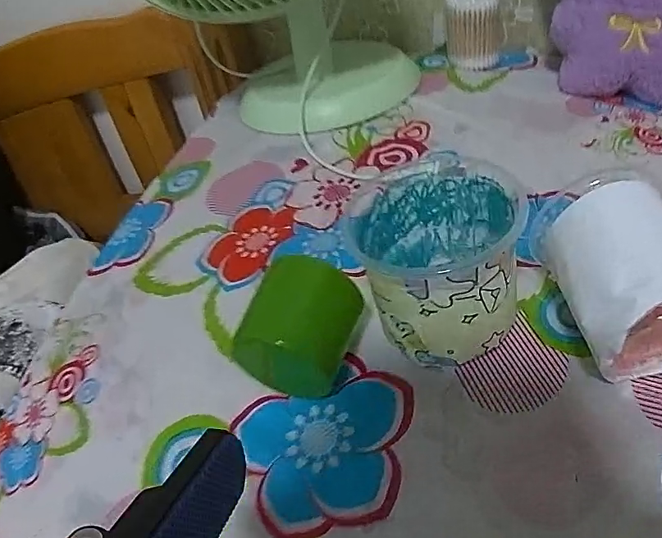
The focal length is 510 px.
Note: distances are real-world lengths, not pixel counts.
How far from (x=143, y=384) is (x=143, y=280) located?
0.289 ft

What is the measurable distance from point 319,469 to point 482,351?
92 millimetres

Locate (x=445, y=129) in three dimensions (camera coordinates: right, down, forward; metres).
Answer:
(0.089, -0.112, 0.386)

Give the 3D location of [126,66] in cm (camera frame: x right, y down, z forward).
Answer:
(-27.9, -25.9, 58.5)

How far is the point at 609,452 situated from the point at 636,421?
0.02 m

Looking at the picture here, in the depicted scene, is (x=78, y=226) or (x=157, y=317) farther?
(x=78, y=226)

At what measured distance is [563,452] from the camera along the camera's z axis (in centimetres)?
18.7

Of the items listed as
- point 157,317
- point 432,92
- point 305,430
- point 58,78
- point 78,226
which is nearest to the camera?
point 305,430

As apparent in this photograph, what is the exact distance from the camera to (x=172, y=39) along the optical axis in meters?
0.54

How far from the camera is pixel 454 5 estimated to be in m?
0.42

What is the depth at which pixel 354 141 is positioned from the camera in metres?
0.40

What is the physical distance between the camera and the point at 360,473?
0.21m

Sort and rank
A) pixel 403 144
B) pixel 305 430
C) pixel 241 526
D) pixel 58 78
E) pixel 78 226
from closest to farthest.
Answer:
1. pixel 241 526
2. pixel 305 430
3. pixel 403 144
4. pixel 58 78
5. pixel 78 226

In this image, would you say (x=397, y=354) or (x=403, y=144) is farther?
(x=403, y=144)

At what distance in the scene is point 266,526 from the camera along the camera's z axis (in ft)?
0.65

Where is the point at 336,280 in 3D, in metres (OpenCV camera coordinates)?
(0.003, 0.005, 0.231)

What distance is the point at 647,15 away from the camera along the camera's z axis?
316 millimetres

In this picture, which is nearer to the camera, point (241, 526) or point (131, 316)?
point (241, 526)

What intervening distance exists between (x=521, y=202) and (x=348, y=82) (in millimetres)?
288

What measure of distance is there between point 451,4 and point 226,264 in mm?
320

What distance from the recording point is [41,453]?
0.25 meters

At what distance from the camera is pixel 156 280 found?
33.0 cm

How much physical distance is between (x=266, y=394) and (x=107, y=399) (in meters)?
0.10
